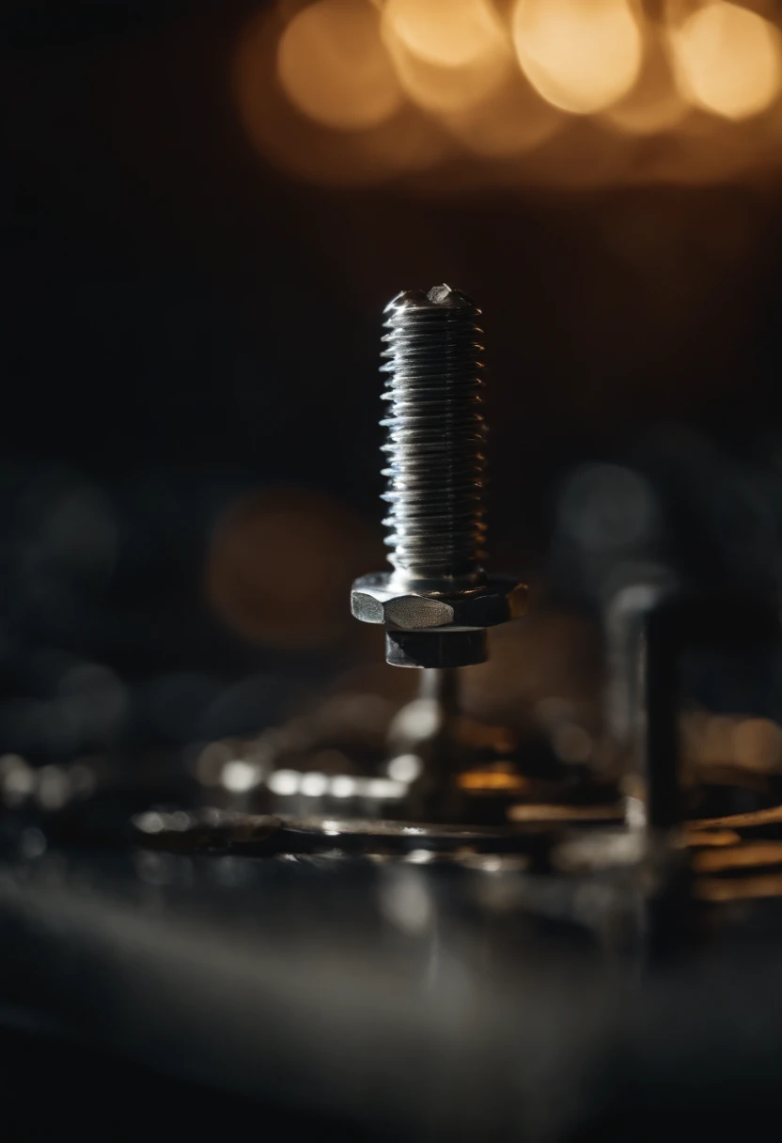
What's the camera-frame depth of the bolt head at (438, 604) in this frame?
Approx. 15.3 centimetres
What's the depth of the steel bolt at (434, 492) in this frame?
Approx. 15.7 centimetres
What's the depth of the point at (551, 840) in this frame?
Approx. 16.4 centimetres
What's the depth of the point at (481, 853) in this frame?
Approx. 16.2 centimetres
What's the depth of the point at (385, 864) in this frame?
Approx. 16.5 centimetres
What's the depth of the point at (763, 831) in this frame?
Approx. 16.4 centimetres
